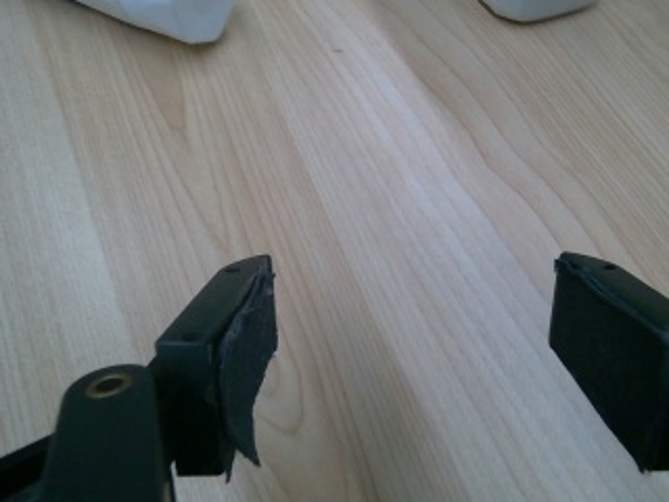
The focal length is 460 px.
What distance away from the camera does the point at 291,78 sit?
19.4 cm

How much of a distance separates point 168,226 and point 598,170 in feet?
0.565

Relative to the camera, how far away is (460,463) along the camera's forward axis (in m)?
0.139

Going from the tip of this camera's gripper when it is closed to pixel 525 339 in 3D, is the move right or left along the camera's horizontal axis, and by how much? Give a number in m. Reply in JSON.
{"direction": "right", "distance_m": 0.048}

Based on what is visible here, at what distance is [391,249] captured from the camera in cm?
16.6

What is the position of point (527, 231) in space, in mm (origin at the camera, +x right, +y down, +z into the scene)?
(75, -8, 170)

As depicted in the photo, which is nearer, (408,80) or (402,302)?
(402,302)

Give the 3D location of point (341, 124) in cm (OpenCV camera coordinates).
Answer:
(0.3, -5.2, 18.6)

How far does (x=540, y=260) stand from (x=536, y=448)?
66 millimetres

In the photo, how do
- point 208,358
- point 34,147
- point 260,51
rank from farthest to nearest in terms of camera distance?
1. point 260,51
2. point 34,147
3. point 208,358

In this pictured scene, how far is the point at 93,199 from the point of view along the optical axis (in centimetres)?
17.1

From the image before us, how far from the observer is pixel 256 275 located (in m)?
0.091

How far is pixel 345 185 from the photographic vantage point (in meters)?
0.175

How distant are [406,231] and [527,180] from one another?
0.056 m

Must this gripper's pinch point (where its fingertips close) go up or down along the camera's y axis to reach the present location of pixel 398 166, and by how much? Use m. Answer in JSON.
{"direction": "up", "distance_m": 0.040}

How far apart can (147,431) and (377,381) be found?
100 millimetres

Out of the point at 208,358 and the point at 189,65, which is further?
the point at 189,65

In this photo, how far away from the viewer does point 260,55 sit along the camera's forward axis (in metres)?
0.198

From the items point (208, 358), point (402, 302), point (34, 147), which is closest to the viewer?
point (208, 358)

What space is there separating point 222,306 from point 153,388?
0.056ft

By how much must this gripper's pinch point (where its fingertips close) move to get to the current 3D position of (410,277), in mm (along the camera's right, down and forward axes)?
(9, 3, 51)

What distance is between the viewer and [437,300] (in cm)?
15.9

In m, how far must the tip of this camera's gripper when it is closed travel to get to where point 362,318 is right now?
0.049

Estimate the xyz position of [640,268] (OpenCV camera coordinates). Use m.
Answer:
(0.118, 0.007, 0.165)

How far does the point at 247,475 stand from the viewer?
138mm

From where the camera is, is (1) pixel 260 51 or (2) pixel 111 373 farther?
(1) pixel 260 51

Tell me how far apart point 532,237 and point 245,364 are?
0.130 metres
